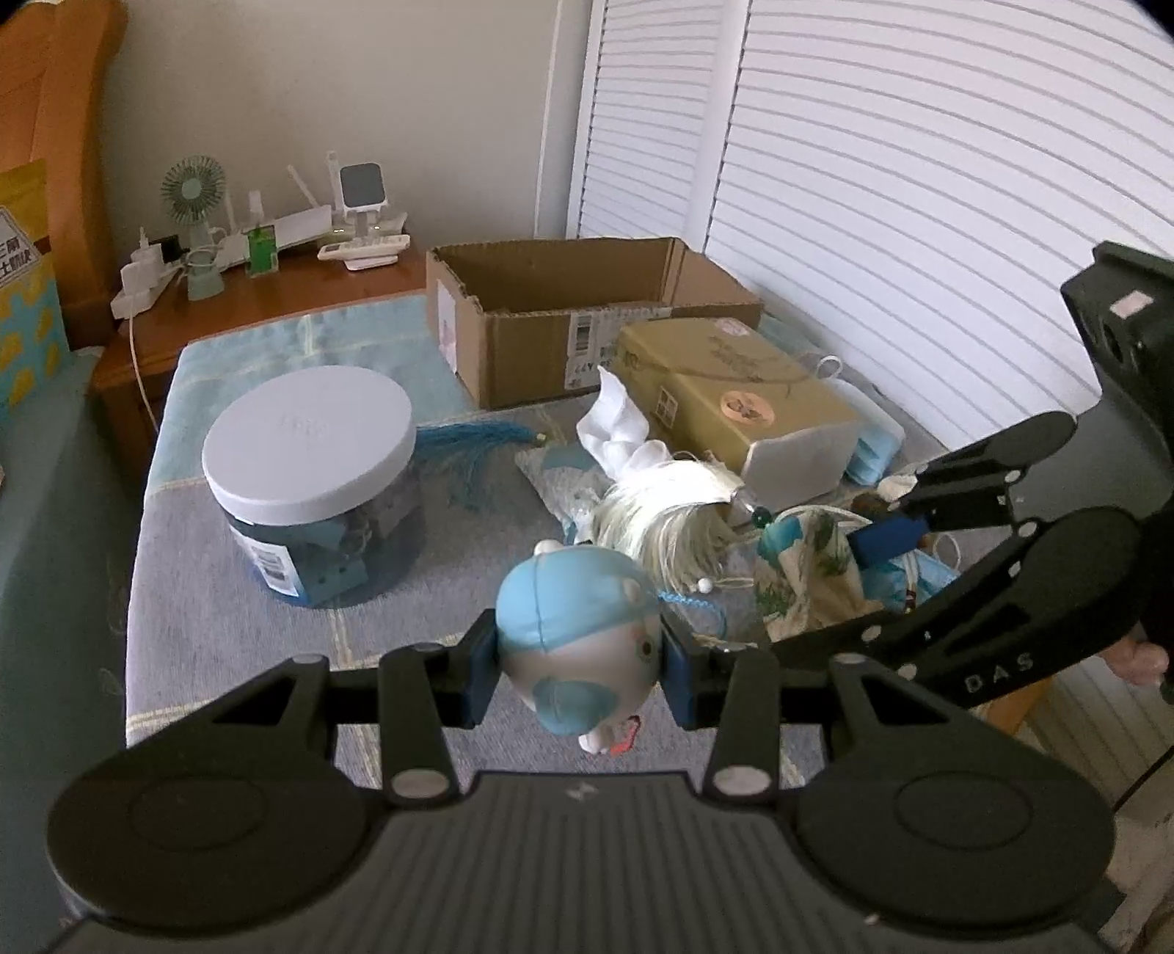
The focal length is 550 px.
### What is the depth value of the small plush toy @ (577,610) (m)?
I'd say 0.120 m.

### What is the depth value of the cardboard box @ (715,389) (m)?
I'd say 0.282 m.

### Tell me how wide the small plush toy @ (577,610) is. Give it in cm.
roughly 4.4 cm

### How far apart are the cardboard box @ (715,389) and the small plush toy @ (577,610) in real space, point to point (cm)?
Close to 19.5 cm.

